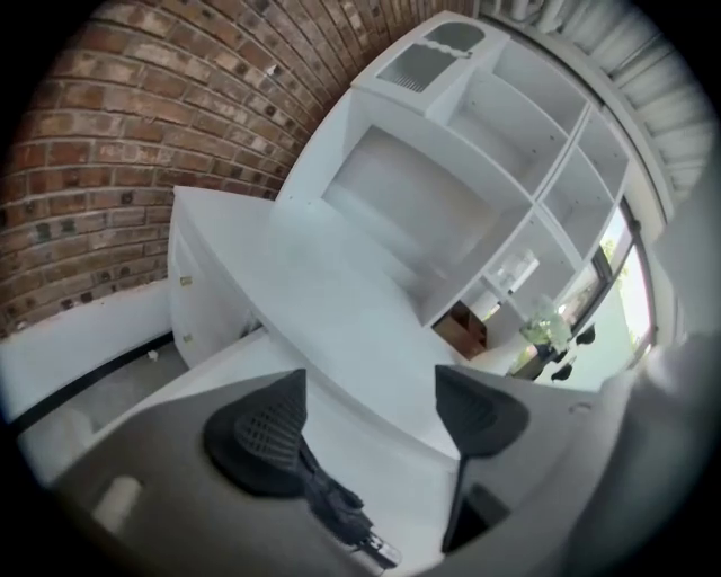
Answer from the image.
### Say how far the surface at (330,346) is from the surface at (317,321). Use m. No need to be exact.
approx. 0.05 m

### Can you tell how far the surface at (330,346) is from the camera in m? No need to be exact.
approx. 0.24 m

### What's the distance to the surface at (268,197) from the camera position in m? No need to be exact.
approx. 0.64 m

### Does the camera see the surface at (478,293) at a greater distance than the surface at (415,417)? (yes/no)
yes

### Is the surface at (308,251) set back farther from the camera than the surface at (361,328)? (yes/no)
yes

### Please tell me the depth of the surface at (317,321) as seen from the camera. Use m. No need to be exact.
approx. 0.27 m

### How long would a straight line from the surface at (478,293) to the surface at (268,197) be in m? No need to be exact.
approx. 1.06 m

